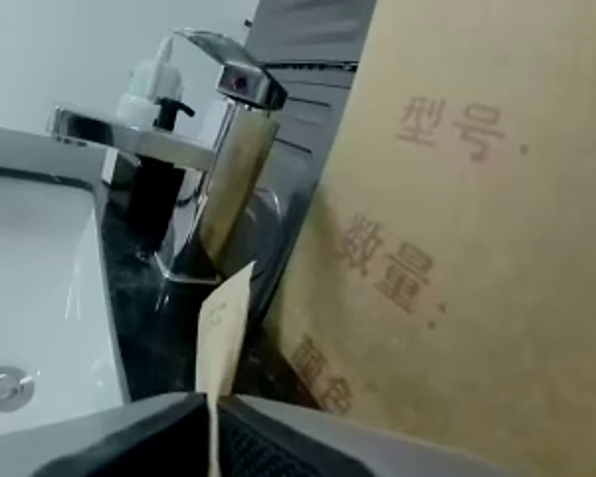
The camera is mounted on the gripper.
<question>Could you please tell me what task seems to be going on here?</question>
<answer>Gripping a thin tan piece</answer>
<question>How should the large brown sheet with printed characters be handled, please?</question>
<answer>Please hold it gently by its edges and keep it away from water so it doesn't bend or get soggy.</answer>
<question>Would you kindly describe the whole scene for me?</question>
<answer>A gripper reaches in from the bottom of a tilted view of a washbasin counter, with a white basin on the left and a shiny metal faucet beside it. A large brown sheet printed with reddish Chinese characters fills the right side. A pale pump bottle stands behind the faucet, and some grey items are in the background.</answer>
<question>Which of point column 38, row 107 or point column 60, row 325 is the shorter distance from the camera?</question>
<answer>Point column 60, row 325</answer>
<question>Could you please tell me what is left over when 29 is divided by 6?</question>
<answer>The remainder is 5, since 6 times 4 is 24.</answer>
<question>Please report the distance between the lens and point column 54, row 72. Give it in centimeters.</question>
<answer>Roughly 146.3cm</answer>
